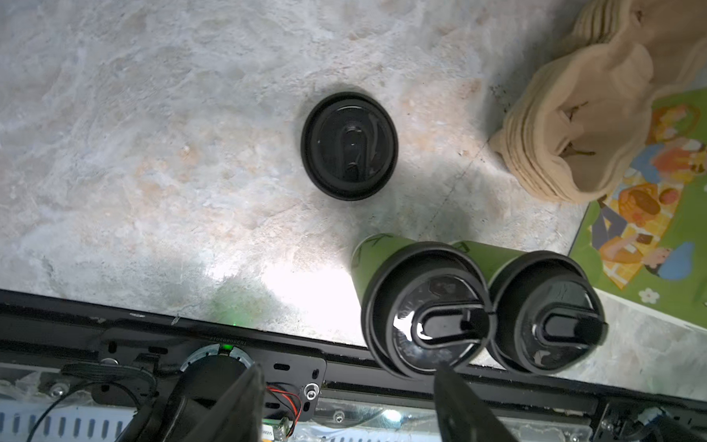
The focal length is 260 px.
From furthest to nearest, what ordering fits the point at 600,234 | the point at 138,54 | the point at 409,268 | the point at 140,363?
the point at 600,234
the point at 140,363
the point at 138,54
the point at 409,268

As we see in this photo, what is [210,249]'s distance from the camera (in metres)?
0.241

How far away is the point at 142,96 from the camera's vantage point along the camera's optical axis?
0.700 ft

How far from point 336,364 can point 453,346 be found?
0.156 metres

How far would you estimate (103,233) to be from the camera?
0.220 metres

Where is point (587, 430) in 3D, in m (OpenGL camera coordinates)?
(0.336, -0.280, -0.379)

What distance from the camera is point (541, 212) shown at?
0.315 metres

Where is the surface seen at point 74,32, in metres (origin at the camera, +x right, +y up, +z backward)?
(-0.211, 0.133, -0.198)

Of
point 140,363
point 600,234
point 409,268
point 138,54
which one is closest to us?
point 409,268

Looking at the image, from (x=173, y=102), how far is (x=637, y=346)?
0.641m

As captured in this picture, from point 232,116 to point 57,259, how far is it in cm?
18.1

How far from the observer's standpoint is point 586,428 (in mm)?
379

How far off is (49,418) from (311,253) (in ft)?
0.870

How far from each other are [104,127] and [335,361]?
0.288m

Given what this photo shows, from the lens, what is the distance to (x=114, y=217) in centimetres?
22.0

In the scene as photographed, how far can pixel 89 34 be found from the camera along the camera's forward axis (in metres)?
0.200

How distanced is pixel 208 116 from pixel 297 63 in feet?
0.290

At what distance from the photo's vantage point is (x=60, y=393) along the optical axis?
0.223 m

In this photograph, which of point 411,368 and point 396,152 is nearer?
point 411,368

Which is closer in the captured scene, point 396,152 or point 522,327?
point 522,327

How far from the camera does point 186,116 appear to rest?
8.74 inches

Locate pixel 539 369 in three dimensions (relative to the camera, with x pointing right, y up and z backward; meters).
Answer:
(0.130, -0.097, -0.184)

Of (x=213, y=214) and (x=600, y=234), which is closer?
(x=213, y=214)
